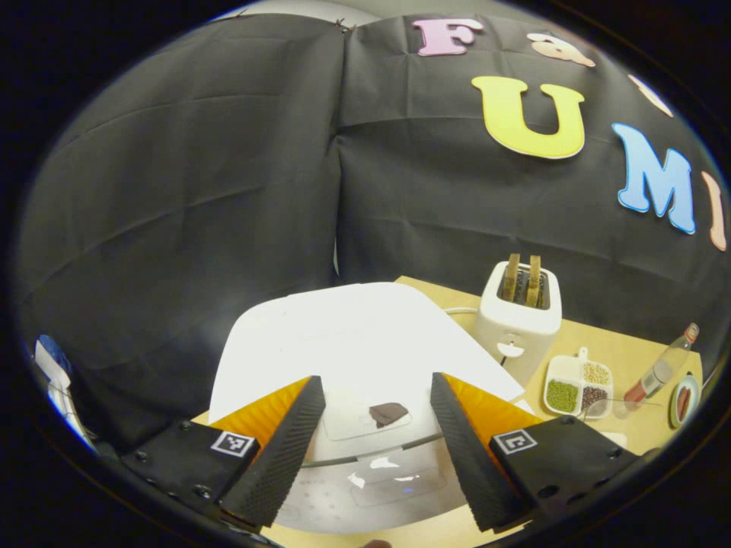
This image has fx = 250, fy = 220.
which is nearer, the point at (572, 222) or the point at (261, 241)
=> the point at (572, 222)
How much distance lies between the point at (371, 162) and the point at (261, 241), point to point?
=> 48.0 cm
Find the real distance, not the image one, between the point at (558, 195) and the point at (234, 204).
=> 93.7 cm
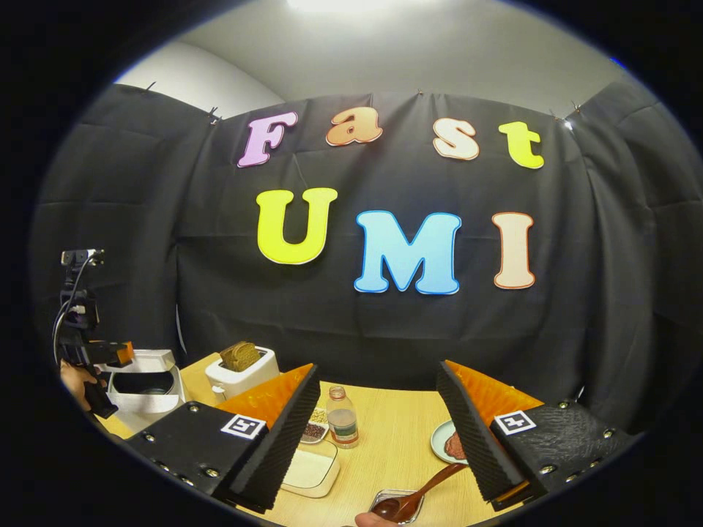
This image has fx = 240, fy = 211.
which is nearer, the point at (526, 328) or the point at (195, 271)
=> the point at (526, 328)
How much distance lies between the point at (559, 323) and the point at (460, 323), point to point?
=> 40.8 cm
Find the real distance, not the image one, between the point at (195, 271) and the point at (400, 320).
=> 85.5 cm
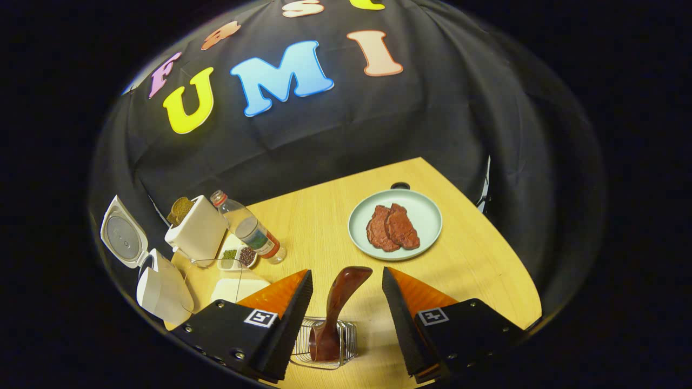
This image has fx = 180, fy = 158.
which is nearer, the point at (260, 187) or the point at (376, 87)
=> the point at (376, 87)
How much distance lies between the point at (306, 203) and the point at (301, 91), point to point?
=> 45.1 cm
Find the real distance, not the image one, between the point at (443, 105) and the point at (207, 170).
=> 106.1 cm
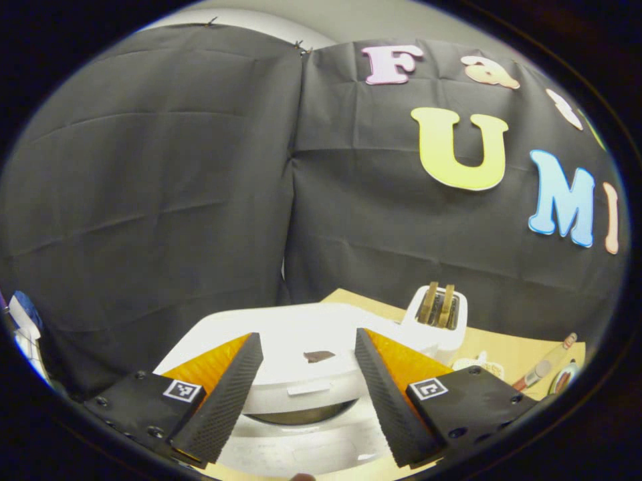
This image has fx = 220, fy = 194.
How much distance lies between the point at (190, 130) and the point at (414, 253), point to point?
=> 93.2 cm
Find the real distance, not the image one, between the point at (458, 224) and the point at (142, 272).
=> 107.8 cm
